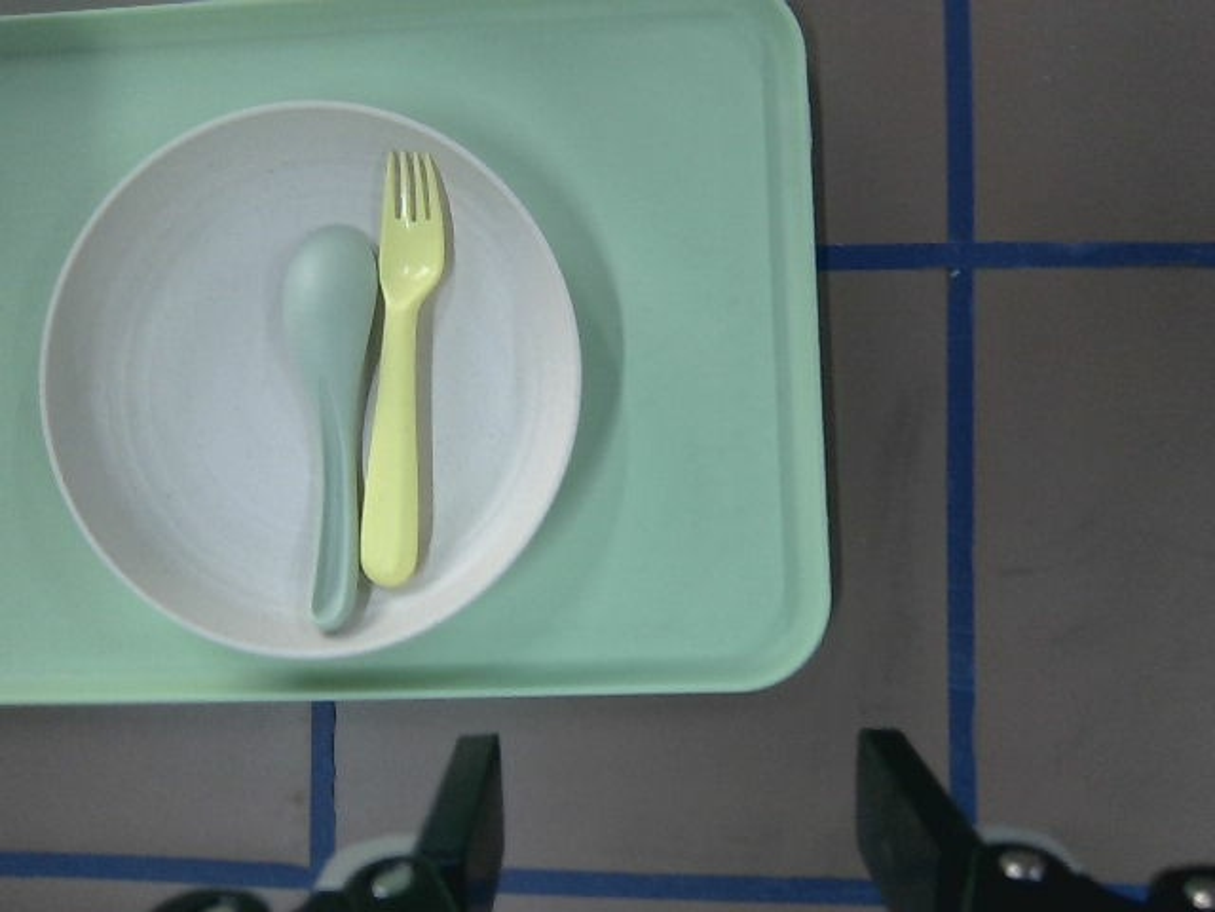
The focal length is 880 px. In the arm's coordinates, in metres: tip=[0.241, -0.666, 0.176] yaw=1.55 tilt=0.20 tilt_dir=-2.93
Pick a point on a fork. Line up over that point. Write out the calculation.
Fork: pixel (411, 223)
Where the gripper would land: (670, 654)
Error right in the picture ≈ -0.092 m
Error up in the picture ≈ 0.163 m
Picture right, in the arm's axes = (cos(yaw), sin(yaw)) = (cos(1.55), sin(1.55)) = (0.021, 1.000)
Picture up, in the arm's axes = (-sin(yaw), cos(yaw)) = (-1.000, 0.021)
Move = error right × picture right + error up × picture up = -0.092 × (0.021, 1.000) + 0.163 × (-1.000, 0.021) = (-0.165, -0.089) m
Goal = tip + move = (0.241, -0.666) + (-0.165, -0.089) = (0.076, -0.755) m
Length of the move = √((-0.165)² + (-0.089)²) = 0.187 m
Lined up before moving (within 0.02 m)? 0.187 ≥ 0.02, so no
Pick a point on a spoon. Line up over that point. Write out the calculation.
Spoon: pixel (331, 284)
Where the gripper would land: (670, 654)
Error right in the picture ≈ -0.123 m
Error up in the picture ≈ 0.141 m
Picture right, in the arm's axes = (cos(yaw), sin(yaw)) = (cos(1.55), sin(1.55)) = (0.021, 1.000)
Picture up, in the arm's axes = (-sin(yaw), cos(yaw)) = (-1.000, 0.021)
Move = error right × picture right + error up × picture up = -0.123 × (0.021, 1.000) + 0.141 × (-1.000, 0.021) = (-0.144, -0.120) m
Goal = tip + move = (0.241, -0.666) + (-0.144, -0.120) = (0.097, -0.786) m
Length of the move = √((-0.144)² + (-0.120)²) = 0.187 m
Lined up before moving (within 0.02 m)? 0.187 ≥ 0.02, so no
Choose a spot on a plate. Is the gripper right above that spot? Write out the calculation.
Plate: pixel (175, 407)
Where the gripper would land: (670, 654)
Error right in the picture ≈ -0.187 m
Error up in the picture ≈ 0.097 m
Picture right, in the arm's axes = (cos(yaw), sin(yaw)) = (cos(1.55), sin(1.55)) = (0.021, 1.000)
Picture up, in the arm's axes = (-sin(yaw), cos(yaw)) = (-1.000, 0.021)
Move = error right × picture right + error up × picture up = -0.187 × (0.021, 1.000) + 0.097 × (-1.000, 0.021) = (-0.101, -0.185) m
Goal = tip + move = (0.241, -0.666) + (-0.101, -0.185) = (0.140, -0.851) m
Length of the move = √((-0.101)² + (-0.185)²) = 0.211 m
Lined up (within 0.02 m)? 0.211 ≥ 0.02, so no
